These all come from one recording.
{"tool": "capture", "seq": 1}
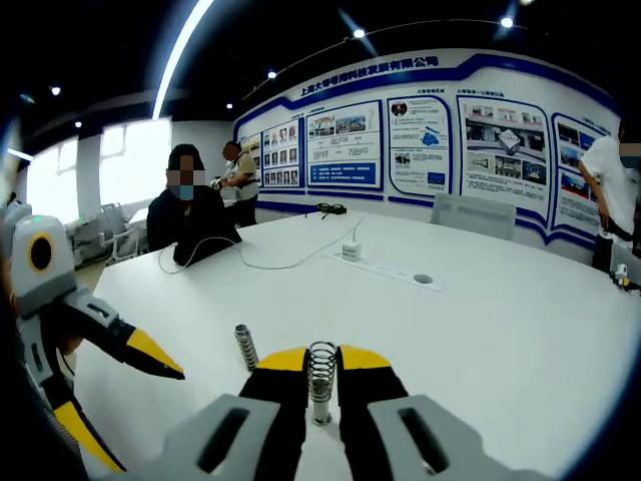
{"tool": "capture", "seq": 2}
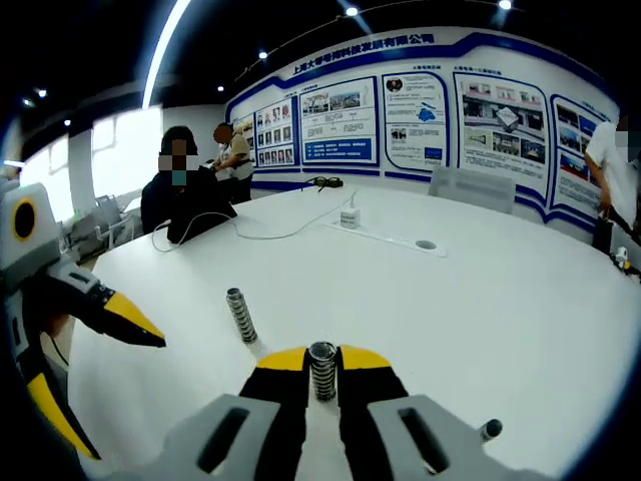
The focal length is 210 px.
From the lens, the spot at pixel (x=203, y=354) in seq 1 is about 7.8 inches away.
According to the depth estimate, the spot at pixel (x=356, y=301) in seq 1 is 12.6 inches from the camera.
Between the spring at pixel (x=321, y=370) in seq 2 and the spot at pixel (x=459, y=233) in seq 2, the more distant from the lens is the spot at pixel (x=459, y=233) in seq 2.
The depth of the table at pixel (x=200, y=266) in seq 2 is 12.7 inches.
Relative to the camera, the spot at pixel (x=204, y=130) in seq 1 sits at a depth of 141.0 inches.
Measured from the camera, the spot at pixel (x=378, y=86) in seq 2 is 67.0 inches away.
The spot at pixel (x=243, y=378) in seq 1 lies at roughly 6.9 inches from the camera.
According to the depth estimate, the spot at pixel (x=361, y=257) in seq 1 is 19.6 inches from the camera.
